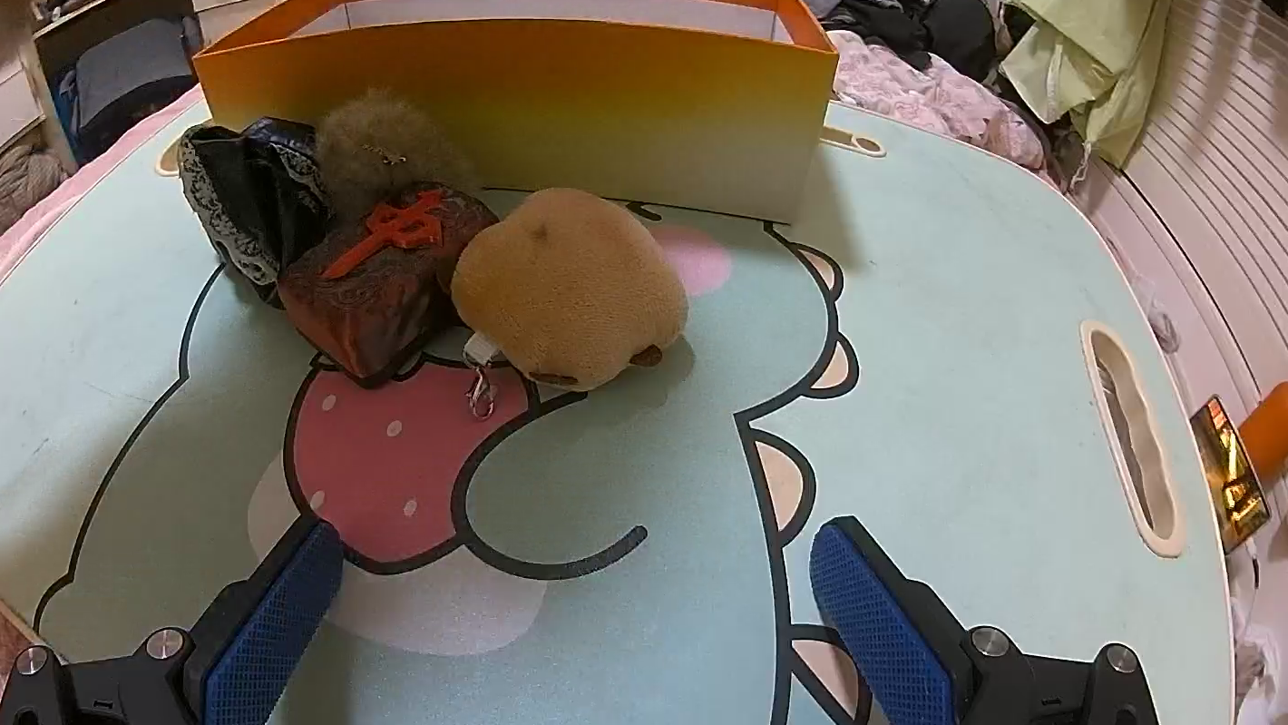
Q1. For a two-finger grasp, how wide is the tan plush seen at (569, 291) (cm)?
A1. 4.8 centimeters

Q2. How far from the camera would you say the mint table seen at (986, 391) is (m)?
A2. 0.134 meters

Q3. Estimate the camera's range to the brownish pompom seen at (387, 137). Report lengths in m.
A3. 0.139 meters

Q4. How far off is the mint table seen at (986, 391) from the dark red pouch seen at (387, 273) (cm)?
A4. 17.0 centimeters

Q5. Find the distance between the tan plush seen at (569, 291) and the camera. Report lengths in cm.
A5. 11.8 centimeters

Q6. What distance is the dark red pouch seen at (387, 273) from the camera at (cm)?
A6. 12.5 centimeters

